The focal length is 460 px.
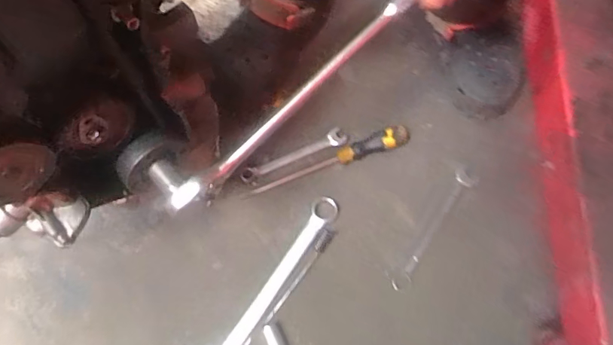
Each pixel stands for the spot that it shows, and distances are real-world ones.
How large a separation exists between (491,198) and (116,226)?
53.7 cm

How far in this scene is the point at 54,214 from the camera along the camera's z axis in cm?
45.1

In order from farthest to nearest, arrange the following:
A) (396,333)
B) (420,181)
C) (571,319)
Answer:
(420,181)
(396,333)
(571,319)

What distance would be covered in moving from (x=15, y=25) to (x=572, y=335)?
57.4 cm

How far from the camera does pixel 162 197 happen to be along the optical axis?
0.654m

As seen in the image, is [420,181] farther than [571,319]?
Yes

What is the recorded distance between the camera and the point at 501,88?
67.1 cm

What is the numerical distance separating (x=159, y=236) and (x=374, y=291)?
12.12 inches

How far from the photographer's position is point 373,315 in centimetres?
60.1

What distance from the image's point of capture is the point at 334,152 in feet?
2.176

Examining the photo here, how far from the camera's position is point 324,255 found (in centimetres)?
62.2

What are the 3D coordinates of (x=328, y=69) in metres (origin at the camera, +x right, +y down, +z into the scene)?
(0.021, -0.097, 0.440)

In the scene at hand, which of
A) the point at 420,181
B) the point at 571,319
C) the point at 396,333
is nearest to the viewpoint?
the point at 571,319

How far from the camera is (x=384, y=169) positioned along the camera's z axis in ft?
2.199

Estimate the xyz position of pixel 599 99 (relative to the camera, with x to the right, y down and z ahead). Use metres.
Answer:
(0.296, -0.073, 0.469)

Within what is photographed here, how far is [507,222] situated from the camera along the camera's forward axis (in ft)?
2.104

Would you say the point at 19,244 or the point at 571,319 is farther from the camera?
the point at 19,244

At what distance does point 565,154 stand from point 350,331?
1.091 ft

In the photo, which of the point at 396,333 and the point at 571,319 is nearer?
the point at 571,319

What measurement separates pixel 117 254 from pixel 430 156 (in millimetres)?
468

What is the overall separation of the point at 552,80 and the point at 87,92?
472mm

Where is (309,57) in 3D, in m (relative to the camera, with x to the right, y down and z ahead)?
(0.005, -0.179, 0.726)

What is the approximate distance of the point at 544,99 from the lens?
0.520 metres
